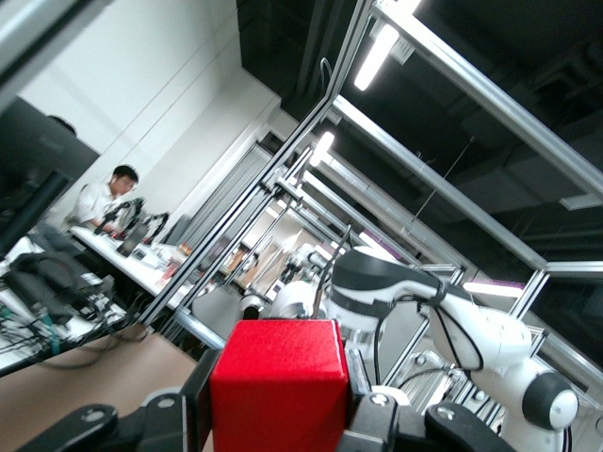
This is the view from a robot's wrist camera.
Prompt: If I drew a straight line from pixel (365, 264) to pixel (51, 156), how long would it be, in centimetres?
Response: About 82.6 centimetres, straight-line.

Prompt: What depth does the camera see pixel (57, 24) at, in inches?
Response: It's about 9.7 inches away.

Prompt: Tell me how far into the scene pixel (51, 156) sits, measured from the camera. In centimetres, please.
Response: About 88.2 centimetres.

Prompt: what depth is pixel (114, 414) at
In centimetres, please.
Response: It's 10.7 centimetres away.

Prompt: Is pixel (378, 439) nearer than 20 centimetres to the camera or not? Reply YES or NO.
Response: YES

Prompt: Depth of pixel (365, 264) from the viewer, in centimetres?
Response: I'd say 51.0 centimetres.

